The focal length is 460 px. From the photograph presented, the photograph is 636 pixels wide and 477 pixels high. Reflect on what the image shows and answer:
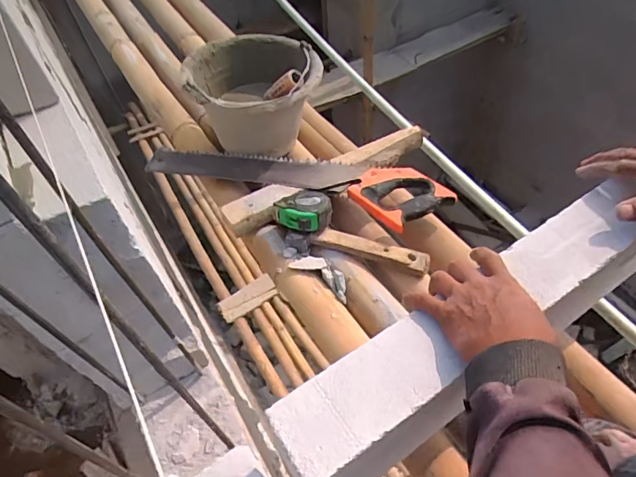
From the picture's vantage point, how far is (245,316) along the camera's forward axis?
2454 mm

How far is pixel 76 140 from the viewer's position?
0.503m

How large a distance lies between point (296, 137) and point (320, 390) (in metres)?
0.667

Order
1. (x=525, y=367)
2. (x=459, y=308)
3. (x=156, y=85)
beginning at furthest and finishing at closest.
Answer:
(x=156, y=85) > (x=459, y=308) > (x=525, y=367)

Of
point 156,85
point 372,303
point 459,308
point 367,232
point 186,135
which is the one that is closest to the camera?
point 459,308

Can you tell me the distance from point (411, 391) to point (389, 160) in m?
0.535

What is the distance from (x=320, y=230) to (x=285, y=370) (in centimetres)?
188.5

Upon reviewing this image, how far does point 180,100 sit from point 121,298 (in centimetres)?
61.8

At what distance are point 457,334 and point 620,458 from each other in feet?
0.937

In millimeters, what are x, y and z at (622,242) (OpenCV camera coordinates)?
(317, 4, 474)

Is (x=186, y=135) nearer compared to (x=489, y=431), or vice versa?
(x=489, y=431)

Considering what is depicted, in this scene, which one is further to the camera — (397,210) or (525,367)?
(397,210)

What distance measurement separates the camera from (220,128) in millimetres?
926

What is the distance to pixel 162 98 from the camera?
3.444 ft

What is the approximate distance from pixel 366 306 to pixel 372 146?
0.309m

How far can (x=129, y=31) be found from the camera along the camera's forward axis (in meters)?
1.330

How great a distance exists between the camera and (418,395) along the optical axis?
1.267ft

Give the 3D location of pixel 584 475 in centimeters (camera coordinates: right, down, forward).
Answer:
(14.9, 13.2, 25.5)

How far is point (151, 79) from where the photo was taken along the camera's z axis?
3.619 feet

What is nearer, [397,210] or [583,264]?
[583,264]

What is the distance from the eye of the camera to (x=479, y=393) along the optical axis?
316 mm

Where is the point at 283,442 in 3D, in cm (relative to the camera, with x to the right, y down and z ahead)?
(-2.8, 16.5, 36.9)

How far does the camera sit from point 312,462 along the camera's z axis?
0.357 meters
